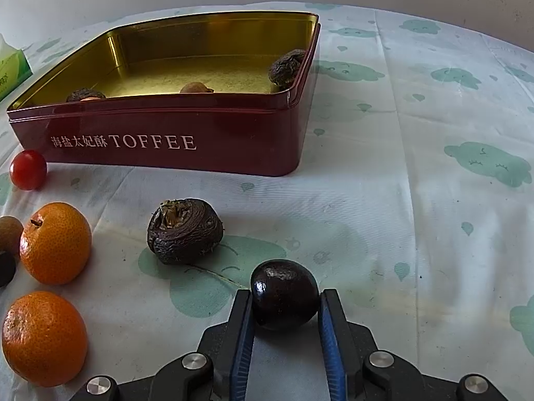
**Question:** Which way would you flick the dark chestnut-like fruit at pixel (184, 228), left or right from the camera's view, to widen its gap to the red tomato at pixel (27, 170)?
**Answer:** right

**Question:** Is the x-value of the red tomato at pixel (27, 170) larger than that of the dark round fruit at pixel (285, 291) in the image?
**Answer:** no

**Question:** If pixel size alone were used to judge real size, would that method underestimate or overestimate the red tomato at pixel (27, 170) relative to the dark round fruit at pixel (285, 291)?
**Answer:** underestimate

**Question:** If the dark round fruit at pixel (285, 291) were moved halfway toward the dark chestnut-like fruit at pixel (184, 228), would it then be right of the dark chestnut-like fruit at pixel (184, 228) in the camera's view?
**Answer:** yes

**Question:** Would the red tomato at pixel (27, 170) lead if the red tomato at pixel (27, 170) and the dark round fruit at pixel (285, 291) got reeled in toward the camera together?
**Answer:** no

